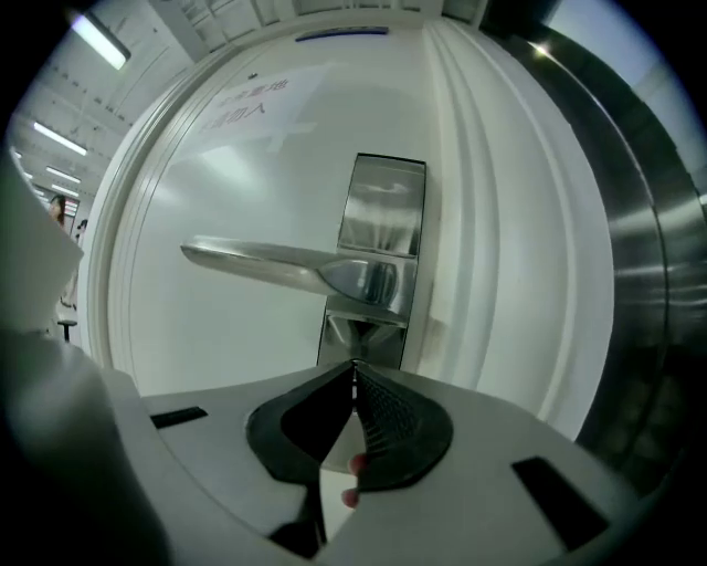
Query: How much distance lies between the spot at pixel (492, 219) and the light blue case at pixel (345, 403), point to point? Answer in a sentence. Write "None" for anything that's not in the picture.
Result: None
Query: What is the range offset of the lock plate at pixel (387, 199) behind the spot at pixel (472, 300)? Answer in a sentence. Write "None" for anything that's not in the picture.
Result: Behind the spot at pixel (472, 300), at a greater camera distance, sits the lock plate at pixel (387, 199), by 36 mm.
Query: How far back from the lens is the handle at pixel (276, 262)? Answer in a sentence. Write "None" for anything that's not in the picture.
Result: The distance from the camera to the handle at pixel (276, 262) is 75 mm.
